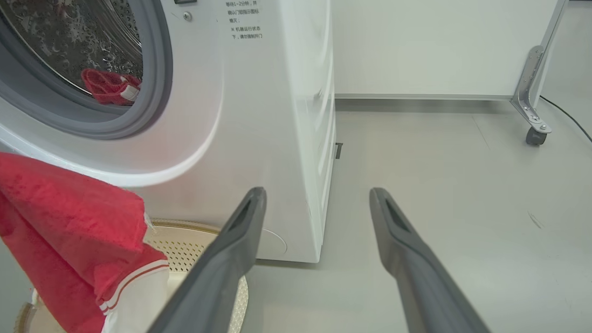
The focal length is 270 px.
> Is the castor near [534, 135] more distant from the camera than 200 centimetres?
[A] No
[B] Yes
[A] No
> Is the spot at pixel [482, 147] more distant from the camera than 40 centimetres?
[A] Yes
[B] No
[A] Yes
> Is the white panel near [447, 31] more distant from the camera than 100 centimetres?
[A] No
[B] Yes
[A] No
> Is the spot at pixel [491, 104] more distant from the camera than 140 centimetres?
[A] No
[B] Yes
[A] No
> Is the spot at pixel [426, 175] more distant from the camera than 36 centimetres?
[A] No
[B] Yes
[B] Yes
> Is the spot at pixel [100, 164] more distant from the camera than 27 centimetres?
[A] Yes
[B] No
[A] Yes
